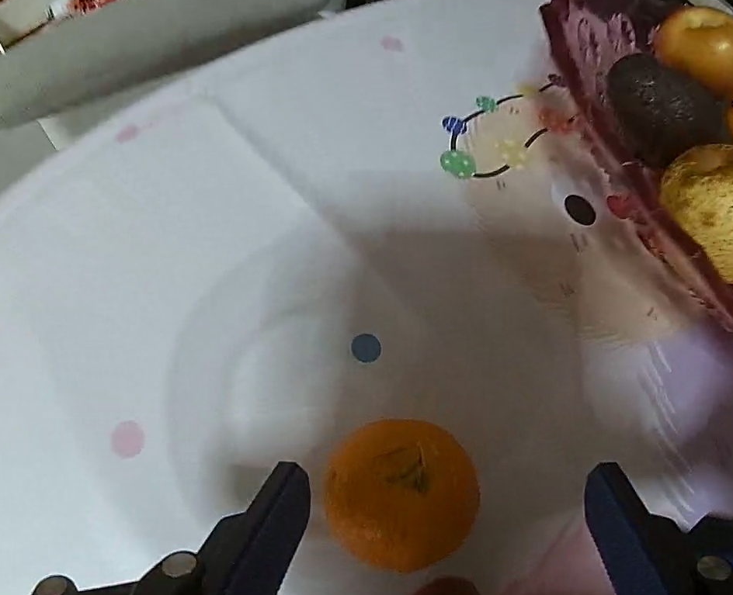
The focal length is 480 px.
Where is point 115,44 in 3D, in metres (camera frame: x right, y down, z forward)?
(-0.133, -0.131, 0.196)

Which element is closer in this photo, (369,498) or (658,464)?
(369,498)

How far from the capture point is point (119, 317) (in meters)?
0.163

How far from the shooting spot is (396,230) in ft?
0.639

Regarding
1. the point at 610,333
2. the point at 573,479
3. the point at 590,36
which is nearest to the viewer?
the point at 573,479

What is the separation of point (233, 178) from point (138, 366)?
0.086 m

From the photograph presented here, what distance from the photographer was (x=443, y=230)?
19.8cm

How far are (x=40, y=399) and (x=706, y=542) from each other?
0.735 feet

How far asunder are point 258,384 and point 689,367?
193 mm

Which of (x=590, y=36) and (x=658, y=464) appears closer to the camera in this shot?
(x=658, y=464)

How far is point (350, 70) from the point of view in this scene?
0.233 metres

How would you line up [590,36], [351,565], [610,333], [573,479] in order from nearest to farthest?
[351,565] < [573,479] < [610,333] < [590,36]

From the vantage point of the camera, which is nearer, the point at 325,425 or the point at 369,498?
the point at 369,498

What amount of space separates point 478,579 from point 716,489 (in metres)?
0.127

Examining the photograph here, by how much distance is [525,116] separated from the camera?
24.0 cm

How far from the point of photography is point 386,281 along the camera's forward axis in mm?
184

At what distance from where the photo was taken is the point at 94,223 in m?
0.177

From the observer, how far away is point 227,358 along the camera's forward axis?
16.3cm

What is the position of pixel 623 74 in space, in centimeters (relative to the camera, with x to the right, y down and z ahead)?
(12.4, -11.8, 19.8)

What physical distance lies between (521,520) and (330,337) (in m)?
0.096

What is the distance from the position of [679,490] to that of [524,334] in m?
0.101

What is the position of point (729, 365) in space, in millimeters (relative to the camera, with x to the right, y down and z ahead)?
(187, 32, 195)

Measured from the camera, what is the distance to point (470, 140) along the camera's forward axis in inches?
8.83
